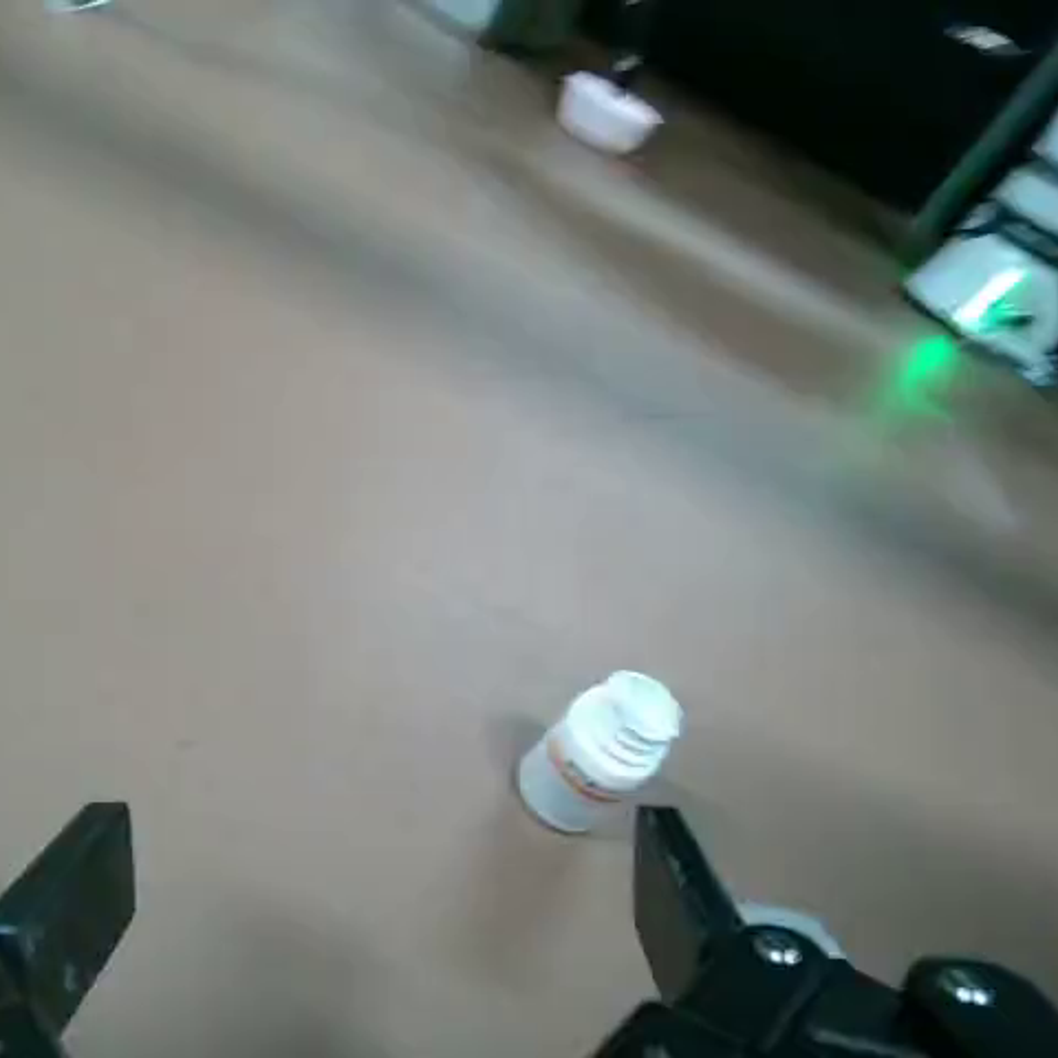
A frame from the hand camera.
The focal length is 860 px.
> Need depth of the vitamin box from the camera. Use a full sentence.
The vitamin box appears at a camera distance of 26.9 cm.
> Give me a length estimate for the vitamin box. Use a full sentence.
The actual length of the vitamin box is close to 6.2 cm.
> The vitamin box: how wide? Use a full sentence.
The vitamin box measures 3.2 cm across.
